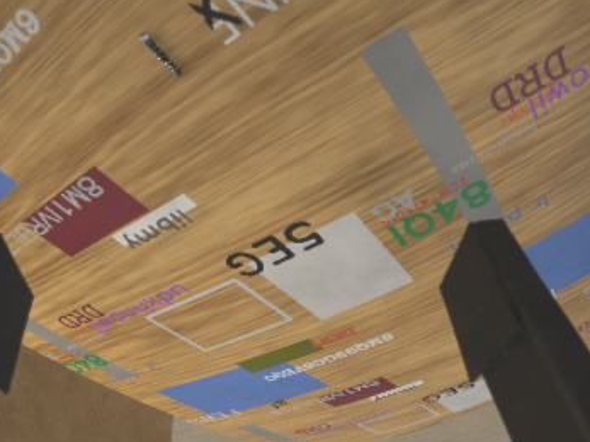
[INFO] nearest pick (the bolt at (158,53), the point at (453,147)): bolt at (158,53)
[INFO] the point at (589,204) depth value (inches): 9.5
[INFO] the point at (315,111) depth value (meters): 0.181
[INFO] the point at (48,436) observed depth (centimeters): 53.3
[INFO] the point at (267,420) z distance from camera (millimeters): 437
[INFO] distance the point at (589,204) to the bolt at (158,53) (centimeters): 24.0
